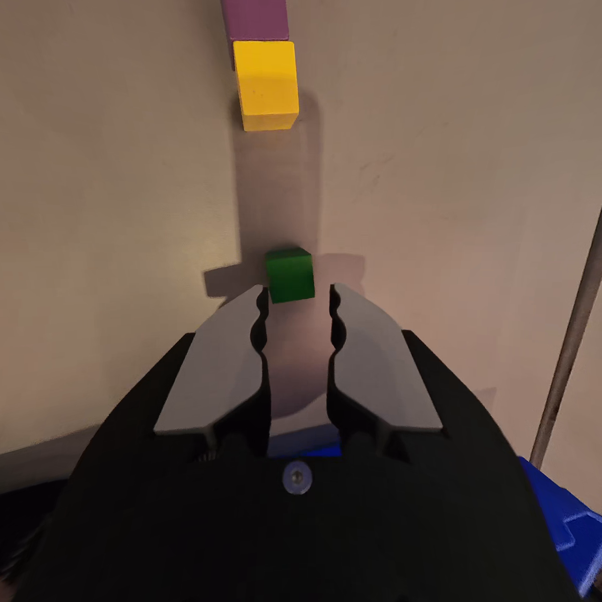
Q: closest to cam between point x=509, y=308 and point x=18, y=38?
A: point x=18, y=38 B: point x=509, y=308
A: A
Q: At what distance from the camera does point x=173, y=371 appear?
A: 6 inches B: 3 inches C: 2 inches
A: B
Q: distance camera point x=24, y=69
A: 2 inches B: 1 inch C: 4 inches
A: C
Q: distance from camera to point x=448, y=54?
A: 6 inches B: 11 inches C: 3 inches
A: A
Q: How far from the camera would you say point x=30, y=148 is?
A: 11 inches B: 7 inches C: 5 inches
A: C
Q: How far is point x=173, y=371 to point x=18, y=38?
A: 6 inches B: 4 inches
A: A
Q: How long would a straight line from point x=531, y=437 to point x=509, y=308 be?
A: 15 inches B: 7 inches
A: B
